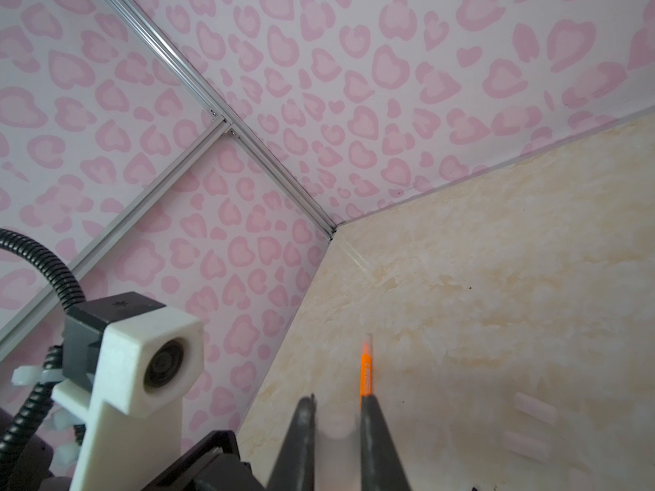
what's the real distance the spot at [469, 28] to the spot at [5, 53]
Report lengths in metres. 0.785m
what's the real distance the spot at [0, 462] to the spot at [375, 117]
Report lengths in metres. 0.646m
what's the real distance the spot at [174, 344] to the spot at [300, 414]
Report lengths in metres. 0.073m
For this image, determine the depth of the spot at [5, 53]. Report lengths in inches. 21.6in
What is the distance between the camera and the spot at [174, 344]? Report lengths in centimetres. 13.2cm
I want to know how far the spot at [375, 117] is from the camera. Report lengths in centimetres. 63.7cm
